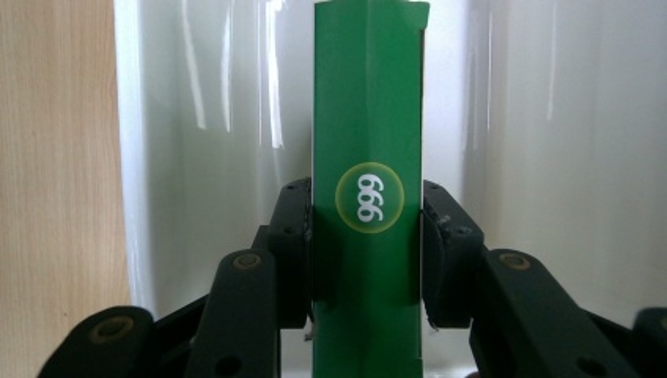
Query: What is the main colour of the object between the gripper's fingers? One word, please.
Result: Green
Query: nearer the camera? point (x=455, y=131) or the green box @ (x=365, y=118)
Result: In the comparison between point (x=455, y=131) and the green box @ (x=365, y=118), the closer to the camera is the green box @ (x=365, y=118).
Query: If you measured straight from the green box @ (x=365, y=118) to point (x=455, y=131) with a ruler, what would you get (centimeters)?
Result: The segment joining the green box @ (x=365, y=118) and point (x=455, y=131) has a length of 15.7 cm.
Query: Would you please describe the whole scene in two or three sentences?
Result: Two black gripper fingers are on either side of a long, narrow green box with a round emblem that looks like it reads 999. Behind it is a glossy white container with light reflecting off its surface. A light wood-grain surface is visible along the left side.
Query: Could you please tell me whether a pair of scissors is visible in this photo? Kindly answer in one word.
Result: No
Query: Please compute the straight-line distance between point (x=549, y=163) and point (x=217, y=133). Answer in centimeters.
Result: The real-world distance between point (x=549, y=163) and point (x=217, y=133) is approximately 22.1 cm.
